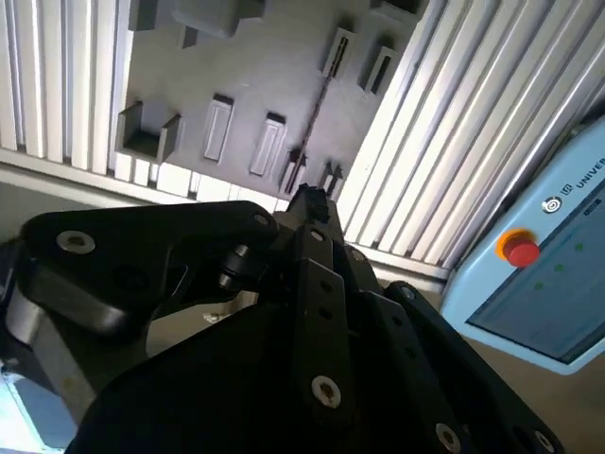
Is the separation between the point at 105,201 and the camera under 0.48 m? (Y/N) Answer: Y
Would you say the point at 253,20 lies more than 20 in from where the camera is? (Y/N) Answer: N
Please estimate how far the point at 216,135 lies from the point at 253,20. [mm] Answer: 97 mm
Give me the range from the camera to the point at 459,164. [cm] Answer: 36.1 cm
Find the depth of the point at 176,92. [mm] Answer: 313 mm
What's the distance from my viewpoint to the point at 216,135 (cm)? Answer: 32.8 cm
